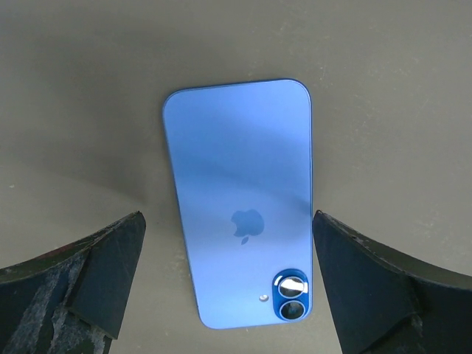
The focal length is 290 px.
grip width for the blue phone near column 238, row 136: 7.0 cm
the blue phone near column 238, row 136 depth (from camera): 14.3 cm
